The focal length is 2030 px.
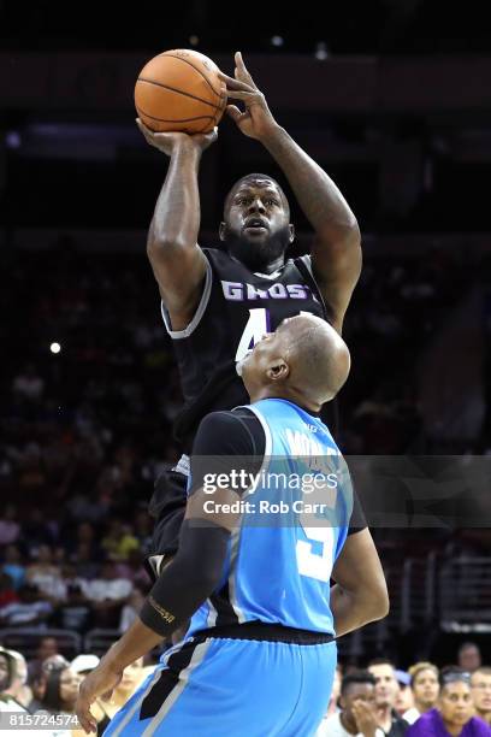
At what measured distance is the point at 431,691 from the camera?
13.7 meters

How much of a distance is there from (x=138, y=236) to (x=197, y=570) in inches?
1119

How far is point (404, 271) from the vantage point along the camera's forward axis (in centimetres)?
3240

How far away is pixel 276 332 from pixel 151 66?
1.56 m

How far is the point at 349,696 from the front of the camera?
12299 millimetres

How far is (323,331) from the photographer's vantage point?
222 inches

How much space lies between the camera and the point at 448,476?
55.7 ft

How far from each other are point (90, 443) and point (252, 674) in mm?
19663

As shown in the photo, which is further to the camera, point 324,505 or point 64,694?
point 64,694

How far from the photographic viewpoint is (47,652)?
16349 mm

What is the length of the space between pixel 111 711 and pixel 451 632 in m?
8.90

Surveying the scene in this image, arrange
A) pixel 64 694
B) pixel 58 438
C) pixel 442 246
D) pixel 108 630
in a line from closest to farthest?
pixel 64 694, pixel 108 630, pixel 58 438, pixel 442 246

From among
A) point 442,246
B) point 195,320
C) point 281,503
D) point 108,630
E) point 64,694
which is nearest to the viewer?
point 281,503

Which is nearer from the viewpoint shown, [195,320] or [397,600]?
[195,320]

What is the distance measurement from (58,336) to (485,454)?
7475 millimetres

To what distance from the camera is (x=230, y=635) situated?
5396 millimetres

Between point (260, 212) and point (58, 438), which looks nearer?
point (260, 212)

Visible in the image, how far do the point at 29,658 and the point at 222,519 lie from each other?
483 inches

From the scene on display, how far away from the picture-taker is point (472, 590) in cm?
2052

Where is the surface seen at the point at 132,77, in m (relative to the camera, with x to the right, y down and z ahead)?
(-1.61, -4.15, 29.02)

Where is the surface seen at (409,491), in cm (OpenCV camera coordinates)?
(107, 80, 1324)

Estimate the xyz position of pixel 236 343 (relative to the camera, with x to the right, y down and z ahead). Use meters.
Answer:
(-0.03, -0.08, 6.70)

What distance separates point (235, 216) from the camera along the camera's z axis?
7.03 meters
